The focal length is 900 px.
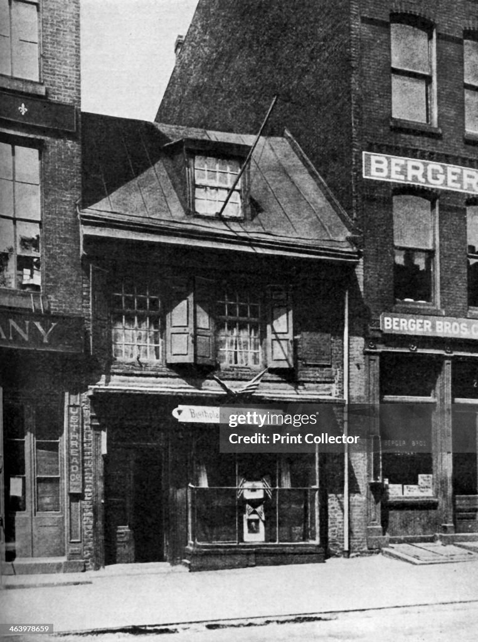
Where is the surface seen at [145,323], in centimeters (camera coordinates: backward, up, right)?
(-1371, -4, -143)

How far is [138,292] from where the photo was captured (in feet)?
44.9

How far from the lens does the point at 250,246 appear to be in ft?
46.9

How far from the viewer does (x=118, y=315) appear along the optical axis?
44.3ft

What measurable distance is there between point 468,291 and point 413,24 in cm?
486

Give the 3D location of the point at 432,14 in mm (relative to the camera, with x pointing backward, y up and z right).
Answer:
(-15734, 5372, 3392)

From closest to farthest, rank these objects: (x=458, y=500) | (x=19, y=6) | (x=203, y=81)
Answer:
(x=19, y=6)
(x=458, y=500)
(x=203, y=81)

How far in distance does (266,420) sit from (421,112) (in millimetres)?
6297

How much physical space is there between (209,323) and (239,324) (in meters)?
0.57

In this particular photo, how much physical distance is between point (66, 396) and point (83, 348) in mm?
747

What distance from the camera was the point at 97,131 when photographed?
1448cm

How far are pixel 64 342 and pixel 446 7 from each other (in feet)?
29.4

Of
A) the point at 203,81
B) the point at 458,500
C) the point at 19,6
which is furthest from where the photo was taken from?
the point at 203,81

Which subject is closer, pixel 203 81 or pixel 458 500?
pixel 458 500

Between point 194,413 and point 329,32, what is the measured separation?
7518 mm

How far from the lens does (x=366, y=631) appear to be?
10422 millimetres

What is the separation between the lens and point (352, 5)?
15.8m

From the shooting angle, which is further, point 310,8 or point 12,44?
point 310,8

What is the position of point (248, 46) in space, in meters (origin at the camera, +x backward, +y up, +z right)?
(-18.62, 5.69, 0.19)

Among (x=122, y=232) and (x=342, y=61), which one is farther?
(x=342, y=61)

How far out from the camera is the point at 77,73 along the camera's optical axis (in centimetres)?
1306

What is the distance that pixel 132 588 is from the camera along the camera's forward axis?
12.1m

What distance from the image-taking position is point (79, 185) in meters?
13.3
